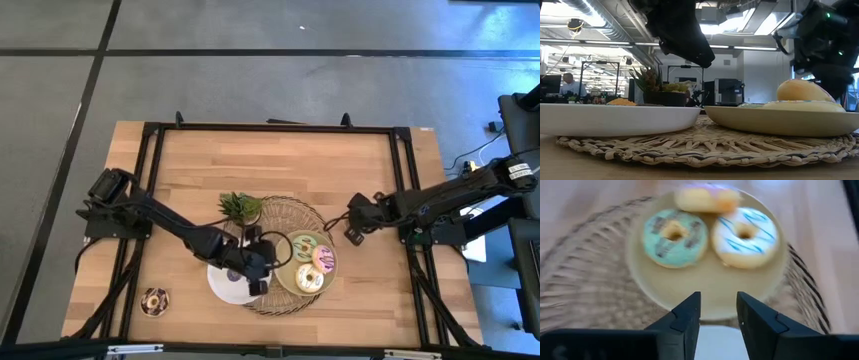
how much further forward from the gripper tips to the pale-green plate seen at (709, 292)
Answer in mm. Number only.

80

